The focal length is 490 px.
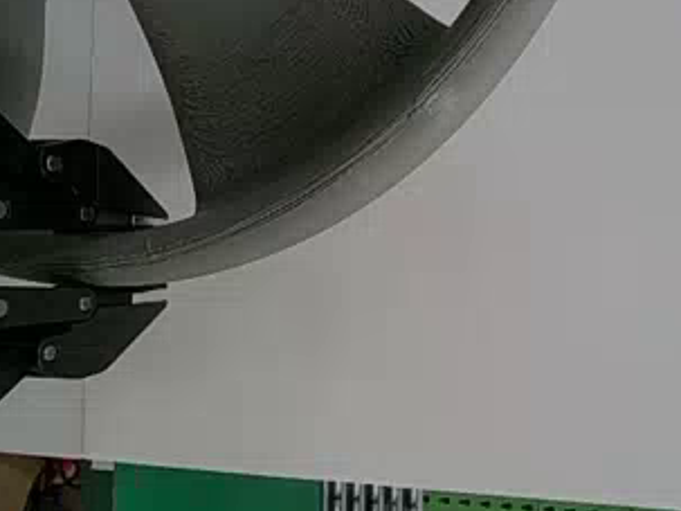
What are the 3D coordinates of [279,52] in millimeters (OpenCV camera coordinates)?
(-16, -55, 134)

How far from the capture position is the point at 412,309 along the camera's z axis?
35.0cm

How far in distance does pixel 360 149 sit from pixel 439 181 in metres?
0.253

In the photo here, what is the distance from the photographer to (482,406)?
33.8cm

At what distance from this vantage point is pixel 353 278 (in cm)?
35.9

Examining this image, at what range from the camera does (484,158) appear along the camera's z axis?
344 millimetres

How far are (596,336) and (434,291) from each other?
0.376ft

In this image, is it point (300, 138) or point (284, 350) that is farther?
point (284, 350)

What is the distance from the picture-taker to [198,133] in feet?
0.466

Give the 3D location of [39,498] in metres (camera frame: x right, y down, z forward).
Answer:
(-0.500, 0.404, 0.818)

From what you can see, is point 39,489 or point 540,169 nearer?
point 540,169

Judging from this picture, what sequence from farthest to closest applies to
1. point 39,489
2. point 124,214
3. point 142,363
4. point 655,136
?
1. point 39,489
2. point 142,363
3. point 655,136
4. point 124,214

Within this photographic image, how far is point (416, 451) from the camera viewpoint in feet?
1.136

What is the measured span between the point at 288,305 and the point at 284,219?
0.258 meters

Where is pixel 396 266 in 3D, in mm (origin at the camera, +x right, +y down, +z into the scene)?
(41, 8, 353)

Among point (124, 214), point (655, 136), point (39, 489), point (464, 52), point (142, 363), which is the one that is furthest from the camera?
point (39, 489)

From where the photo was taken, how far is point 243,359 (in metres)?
0.374

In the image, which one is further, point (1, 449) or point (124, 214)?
point (1, 449)

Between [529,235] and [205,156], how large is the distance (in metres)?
0.259

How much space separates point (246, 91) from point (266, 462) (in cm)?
30.9

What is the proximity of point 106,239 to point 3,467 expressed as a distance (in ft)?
2.864

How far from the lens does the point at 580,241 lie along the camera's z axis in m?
0.329

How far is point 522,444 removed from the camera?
0.332 meters
